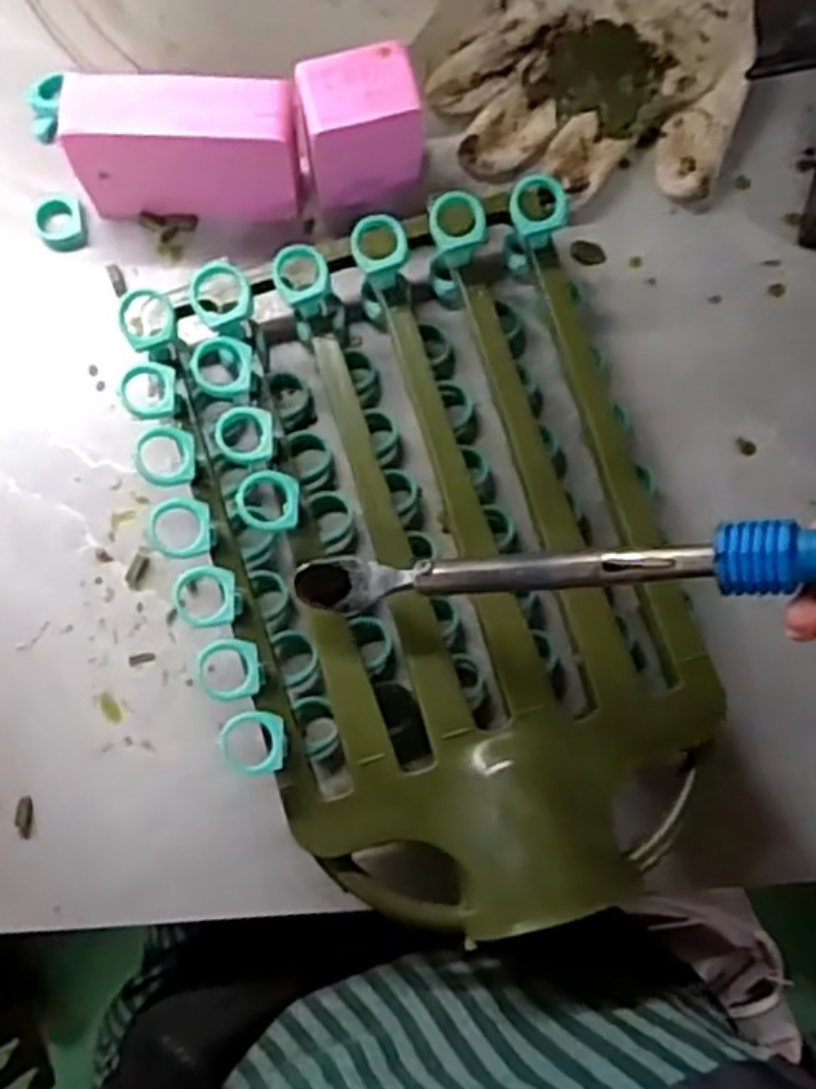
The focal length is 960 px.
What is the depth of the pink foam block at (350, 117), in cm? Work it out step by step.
Opposite edges: (367, 45), (367, 210)
Physical span ≈ 8.1 cm
Span in the image = 210 − 45 = 165 px
Depth = focal length × physical span / span in the image = 960 × 8.1 / 165 = 47.1 cm
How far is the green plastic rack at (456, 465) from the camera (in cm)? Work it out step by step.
Opposite edges: (317, 245), (540, 930)
Physical span ≈ 33.3 cm
Span in the image = √((540 − 317)² + (930 − 245)²) = 720 px
Depth = focal length × physical span / span in the image = 960 × 33.3 / 720 = 44.4 cm
